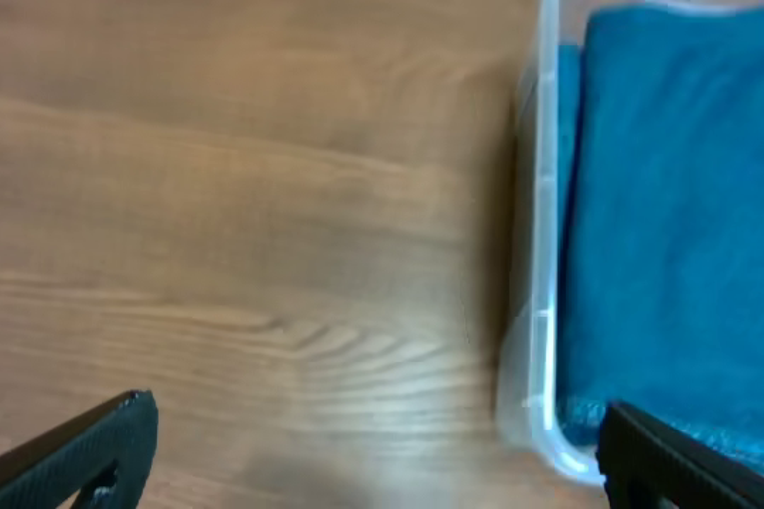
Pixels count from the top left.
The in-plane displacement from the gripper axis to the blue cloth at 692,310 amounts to 7 inches right and 3 inches down.
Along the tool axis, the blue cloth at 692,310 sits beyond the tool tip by 6 inches.
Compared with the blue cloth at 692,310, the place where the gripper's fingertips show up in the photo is lower.
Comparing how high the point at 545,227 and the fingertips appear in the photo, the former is higher.
